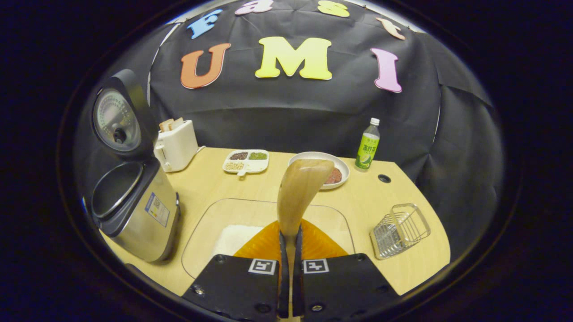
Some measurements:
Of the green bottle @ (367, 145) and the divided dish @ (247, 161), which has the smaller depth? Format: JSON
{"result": "green bottle"}
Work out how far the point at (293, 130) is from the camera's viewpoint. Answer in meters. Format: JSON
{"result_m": 0.633}
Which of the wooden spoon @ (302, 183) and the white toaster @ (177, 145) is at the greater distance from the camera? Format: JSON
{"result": "white toaster"}
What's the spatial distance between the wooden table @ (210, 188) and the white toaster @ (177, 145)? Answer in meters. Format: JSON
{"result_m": 0.209}
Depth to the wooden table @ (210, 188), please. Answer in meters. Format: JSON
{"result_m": 0.379}
